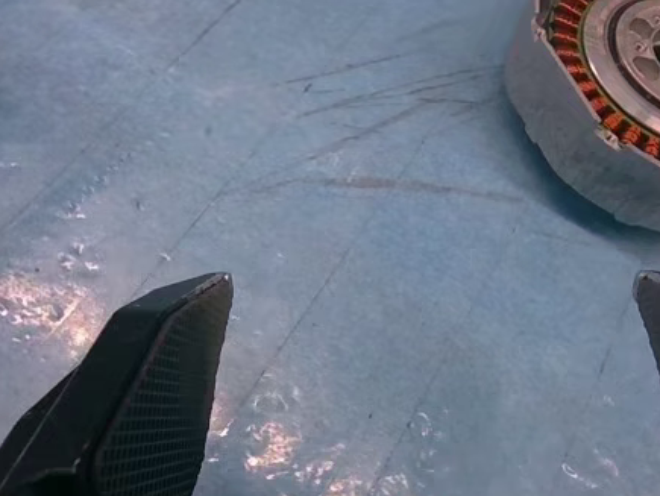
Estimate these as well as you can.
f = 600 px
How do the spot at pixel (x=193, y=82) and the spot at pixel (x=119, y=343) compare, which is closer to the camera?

The spot at pixel (x=119, y=343).

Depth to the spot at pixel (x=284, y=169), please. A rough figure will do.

17 centimetres.

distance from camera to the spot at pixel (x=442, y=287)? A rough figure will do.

16 centimetres.

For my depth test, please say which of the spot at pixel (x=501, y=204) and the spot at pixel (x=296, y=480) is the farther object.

The spot at pixel (x=501, y=204).

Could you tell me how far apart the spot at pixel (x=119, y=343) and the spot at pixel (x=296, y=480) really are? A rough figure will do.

8 centimetres.

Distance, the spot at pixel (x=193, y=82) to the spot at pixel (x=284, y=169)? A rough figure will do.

4 centimetres.

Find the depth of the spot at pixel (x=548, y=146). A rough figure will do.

17 centimetres.

